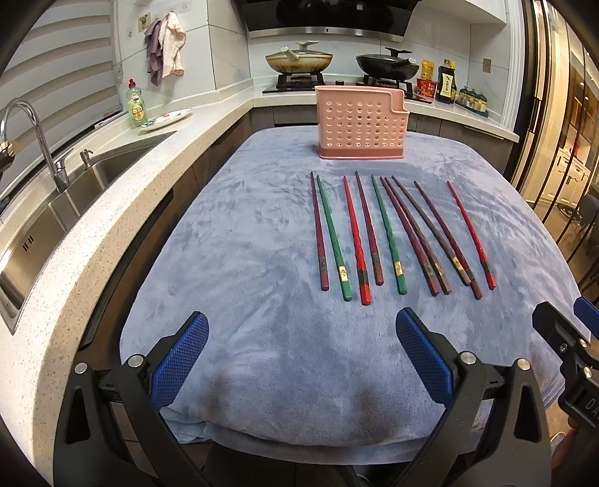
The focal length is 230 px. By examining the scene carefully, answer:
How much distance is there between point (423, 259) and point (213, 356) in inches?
9.43

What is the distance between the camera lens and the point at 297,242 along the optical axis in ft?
0.899

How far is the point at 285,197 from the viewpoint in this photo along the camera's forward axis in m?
0.345

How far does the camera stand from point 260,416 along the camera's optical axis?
14.1cm

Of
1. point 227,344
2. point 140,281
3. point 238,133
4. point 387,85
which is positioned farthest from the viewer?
point 387,85

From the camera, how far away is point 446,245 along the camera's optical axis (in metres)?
0.250

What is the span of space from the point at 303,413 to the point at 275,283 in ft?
0.429

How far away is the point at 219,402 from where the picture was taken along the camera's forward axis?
148 mm

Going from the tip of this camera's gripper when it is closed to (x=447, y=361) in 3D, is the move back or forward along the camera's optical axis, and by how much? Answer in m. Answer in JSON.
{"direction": "back", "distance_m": 0.068}

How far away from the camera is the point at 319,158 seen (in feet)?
1.445

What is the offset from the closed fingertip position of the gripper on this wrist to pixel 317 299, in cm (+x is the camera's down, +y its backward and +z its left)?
(2.0, -8.8, -1.7)

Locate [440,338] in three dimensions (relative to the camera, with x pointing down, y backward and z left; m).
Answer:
(0.039, -0.077, -0.058)

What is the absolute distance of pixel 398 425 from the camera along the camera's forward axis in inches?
4.94

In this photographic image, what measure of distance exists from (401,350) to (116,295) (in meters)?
0.318

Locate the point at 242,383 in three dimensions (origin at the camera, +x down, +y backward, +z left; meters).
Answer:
(0.116, -0.161, 0.048)

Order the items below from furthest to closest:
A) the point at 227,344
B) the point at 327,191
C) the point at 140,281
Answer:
the point at 327,191 → the point at 140,281 → the point at 227,344

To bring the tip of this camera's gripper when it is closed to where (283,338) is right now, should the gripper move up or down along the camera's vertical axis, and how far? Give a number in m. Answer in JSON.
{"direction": "down", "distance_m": 0.049}

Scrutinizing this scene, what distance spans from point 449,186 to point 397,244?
0.674 ft

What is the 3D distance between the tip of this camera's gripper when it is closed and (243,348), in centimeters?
9.4

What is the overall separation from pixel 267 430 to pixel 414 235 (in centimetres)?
27.0

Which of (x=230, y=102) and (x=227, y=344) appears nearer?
(x=227, y=344)

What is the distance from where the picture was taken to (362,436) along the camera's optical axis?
124mm

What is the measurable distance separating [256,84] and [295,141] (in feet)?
3.289

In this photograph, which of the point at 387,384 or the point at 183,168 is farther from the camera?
the point at 183,168

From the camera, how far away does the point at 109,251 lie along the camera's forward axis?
20.5cm

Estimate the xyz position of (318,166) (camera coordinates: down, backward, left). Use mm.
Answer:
(-144, -414, -34)

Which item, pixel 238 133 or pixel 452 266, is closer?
pixel 452 266
